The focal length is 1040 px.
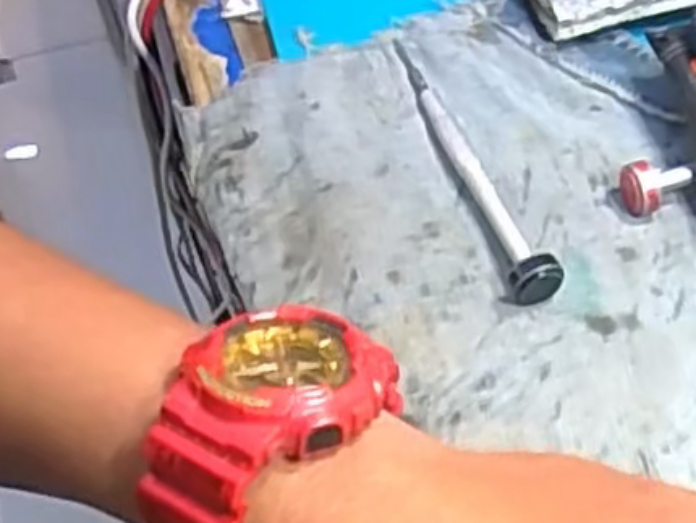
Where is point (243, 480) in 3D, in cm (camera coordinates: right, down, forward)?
(-2.3, 4.9, 24.6)

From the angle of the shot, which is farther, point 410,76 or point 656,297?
point 410,76

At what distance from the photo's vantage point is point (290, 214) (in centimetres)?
36.1

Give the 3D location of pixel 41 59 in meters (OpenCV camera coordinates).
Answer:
(-0.461, -0.310, 1.633)

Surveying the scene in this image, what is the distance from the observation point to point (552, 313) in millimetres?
326

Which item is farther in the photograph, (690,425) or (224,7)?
(224,7)

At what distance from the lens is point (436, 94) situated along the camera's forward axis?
1.233ft

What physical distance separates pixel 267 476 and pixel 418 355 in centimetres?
8.3

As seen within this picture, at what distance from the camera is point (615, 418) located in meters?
0.305

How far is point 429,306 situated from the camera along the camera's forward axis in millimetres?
333

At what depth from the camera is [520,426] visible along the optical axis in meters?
0.307

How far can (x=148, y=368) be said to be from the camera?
0.281m

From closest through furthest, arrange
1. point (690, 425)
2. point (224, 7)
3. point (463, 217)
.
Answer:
point (690, 425) < point (463, 217) < point (224, 7)

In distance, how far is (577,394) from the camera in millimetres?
310

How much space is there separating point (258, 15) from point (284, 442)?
222 mm

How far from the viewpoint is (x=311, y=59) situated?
39.5 centimetres

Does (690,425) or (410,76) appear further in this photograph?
(410,76)

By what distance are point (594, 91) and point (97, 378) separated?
0.203 m

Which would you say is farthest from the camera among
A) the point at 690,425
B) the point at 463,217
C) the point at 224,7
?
the point at 224,7

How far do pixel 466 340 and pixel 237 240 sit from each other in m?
0.088

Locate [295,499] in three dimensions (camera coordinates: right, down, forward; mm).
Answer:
(-12, 55, 252)

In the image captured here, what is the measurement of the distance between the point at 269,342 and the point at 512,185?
0.118 metres

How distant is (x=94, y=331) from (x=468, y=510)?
0.370ft
